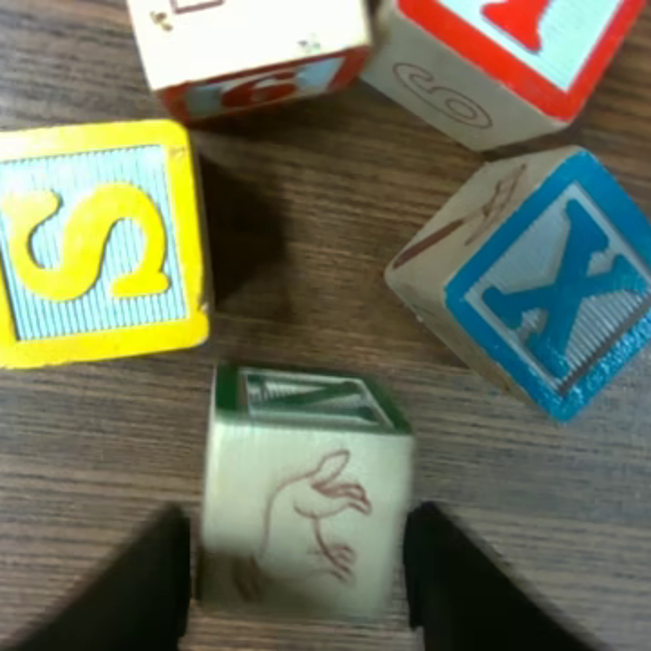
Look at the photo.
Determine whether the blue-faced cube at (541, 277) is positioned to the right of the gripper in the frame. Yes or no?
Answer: yes
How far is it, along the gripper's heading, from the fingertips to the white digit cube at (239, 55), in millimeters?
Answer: It's 10 millimeters.
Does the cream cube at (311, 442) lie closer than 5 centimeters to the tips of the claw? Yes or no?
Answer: yes
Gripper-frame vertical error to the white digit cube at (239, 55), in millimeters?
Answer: It's 71 millimeters up in the gripper's frame.
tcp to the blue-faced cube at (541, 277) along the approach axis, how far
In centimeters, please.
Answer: Approx. 0.7 centimeters.
